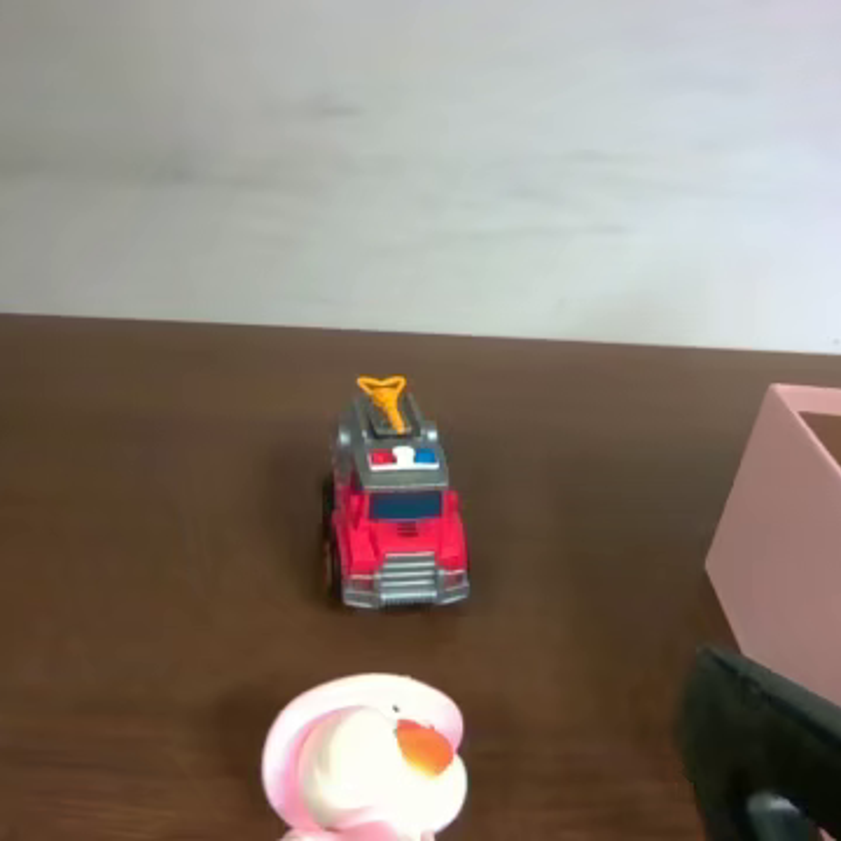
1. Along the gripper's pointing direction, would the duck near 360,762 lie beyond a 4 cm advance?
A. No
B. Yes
B
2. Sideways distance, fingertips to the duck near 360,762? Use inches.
Right by 0.5 in.
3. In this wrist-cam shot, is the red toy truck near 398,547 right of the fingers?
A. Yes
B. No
A
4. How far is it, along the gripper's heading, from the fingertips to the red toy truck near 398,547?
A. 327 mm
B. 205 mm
B
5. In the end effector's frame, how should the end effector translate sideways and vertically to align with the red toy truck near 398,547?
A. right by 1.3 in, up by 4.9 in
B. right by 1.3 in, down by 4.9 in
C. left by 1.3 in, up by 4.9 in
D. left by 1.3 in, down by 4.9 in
B
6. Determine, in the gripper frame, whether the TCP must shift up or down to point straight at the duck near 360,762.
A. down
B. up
A
